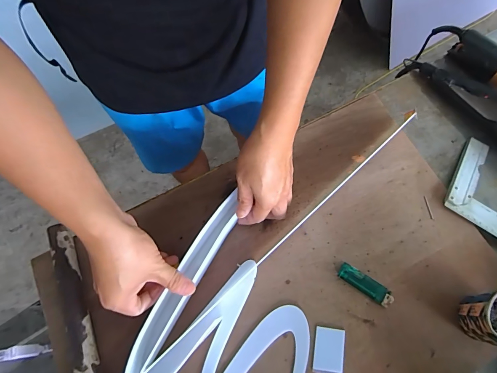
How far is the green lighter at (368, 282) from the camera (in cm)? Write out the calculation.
Endpoints: (339, 266), (392, 302)
True span ≈ 9.0 cm
Span in the image = √((392 - 339)² + (302 - 266)²) = 64 px
Focal length ≈ 310 px
Depth = focal length · true span / span in the image = 310 · 9.0 / 64 = 43.6 cm
